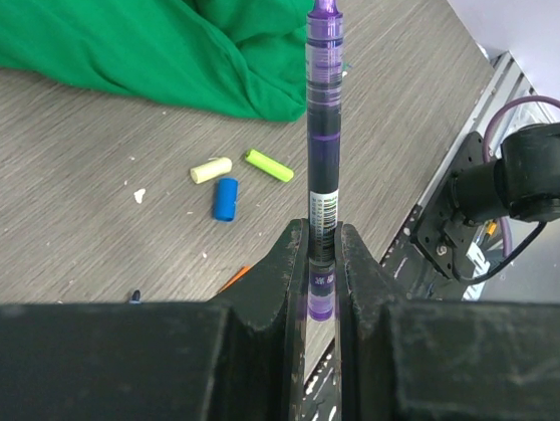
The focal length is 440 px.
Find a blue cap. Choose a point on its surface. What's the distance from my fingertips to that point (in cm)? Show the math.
Where the fingertips would meet: pixel (316, 234), depth ≈ 14.9 cm
Blue cap: pixel (228, 184), depth ≈ 33.1 cm
Ahead = object depth - fingertip depth = 33.1 - 14.9 = 18.2 cm
Right of the fingertips ≈ -7.0 cm
Down from the fingertips ≈ -1.7 cm
Straight-line distance = sqrt(ahead^2 + right^2 + down^2) = sqrt(18.2^2 + (-7.0)^2 + (-1.7)^2) = 19.6 cm
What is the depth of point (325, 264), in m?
0.139
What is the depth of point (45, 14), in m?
0.269
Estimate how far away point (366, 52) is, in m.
0.486
